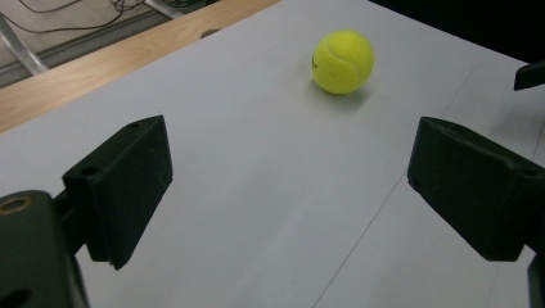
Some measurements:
(1) is the point at <107, 108> nearer to camera compared to the point at <223, 241>
(Y/N)
Solution: N.
(2) I want to know how far the point at <134, 282> is from the camera. Tell me briefly.
Solution: 0.184 meters from the camera.
(3) How far from the camera would you say the point at <512, 277> is? Answer in a sentence.
Solution: It's 0.207 meters away.
(4) The point at <171, 252> — depth? Answer in a sentence.
Solution: Its depth is about 0.199 meters.
(5) the point at <109, 273> further than 0.08 meters from cam
(Y/N)
Solution: Y.
(6) How far away from the viewer does the point at <265, 220> sit? Tell me briefly.
Solution: Somewhere near 0.220 meters.
